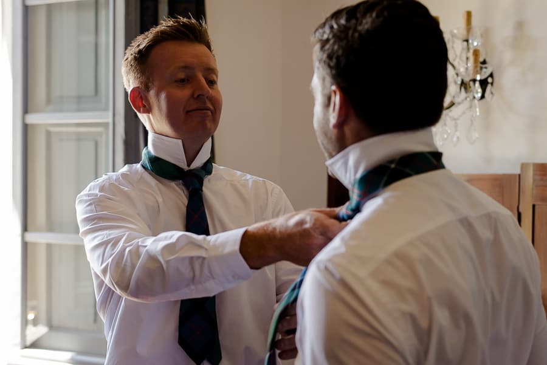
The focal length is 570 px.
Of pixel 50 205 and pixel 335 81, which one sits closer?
pixel 335 81

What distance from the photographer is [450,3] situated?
10.5 ft

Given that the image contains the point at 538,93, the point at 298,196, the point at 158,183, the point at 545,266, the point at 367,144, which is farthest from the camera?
the point at 298,196

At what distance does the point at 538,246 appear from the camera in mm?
2475

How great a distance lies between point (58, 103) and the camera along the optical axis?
9.48 feet

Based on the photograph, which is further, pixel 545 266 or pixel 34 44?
pixel 34 44

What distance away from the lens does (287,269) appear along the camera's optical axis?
1604 mm

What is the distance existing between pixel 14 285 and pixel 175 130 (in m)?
1.78

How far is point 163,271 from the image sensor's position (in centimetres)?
121

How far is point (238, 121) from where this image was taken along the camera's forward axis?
11.2ft

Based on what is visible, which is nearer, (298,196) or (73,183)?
(73,183)

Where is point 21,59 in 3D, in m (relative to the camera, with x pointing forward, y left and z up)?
(2.84, 1.25, 0.61)

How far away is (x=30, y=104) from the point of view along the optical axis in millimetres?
2887

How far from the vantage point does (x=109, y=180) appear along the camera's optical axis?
1573mm

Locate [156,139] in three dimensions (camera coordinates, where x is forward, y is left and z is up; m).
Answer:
(1.61, 0.33, 0.12)

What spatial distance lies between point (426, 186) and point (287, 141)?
9.40ft

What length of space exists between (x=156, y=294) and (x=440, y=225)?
68 centimetres

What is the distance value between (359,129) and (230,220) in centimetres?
81

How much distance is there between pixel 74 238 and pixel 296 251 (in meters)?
1.99

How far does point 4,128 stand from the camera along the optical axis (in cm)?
288

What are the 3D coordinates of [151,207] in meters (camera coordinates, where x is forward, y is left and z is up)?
(1.55, 0.33, -0.07)

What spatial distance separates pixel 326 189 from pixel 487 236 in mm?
2736

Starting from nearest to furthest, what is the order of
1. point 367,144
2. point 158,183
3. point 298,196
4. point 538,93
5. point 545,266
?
point 367,144
point 158,183
point 545,266
point 538,93
point 298,196
